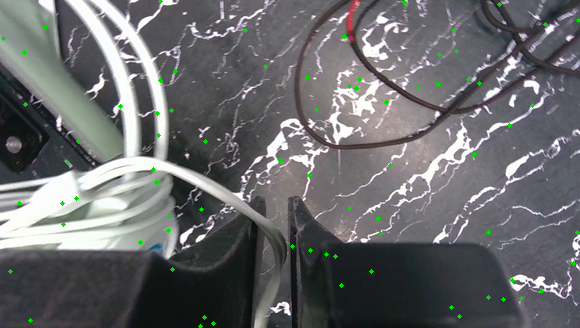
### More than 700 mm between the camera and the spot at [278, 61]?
No.

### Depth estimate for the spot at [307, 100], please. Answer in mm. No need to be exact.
308

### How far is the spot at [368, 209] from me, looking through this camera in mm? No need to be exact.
319

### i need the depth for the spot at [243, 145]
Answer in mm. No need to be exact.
327

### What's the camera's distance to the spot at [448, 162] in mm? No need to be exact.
299

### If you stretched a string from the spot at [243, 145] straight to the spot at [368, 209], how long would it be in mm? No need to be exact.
153

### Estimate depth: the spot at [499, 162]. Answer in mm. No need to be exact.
292

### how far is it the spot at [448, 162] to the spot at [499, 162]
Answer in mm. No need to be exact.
49

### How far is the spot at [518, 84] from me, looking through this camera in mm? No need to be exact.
276

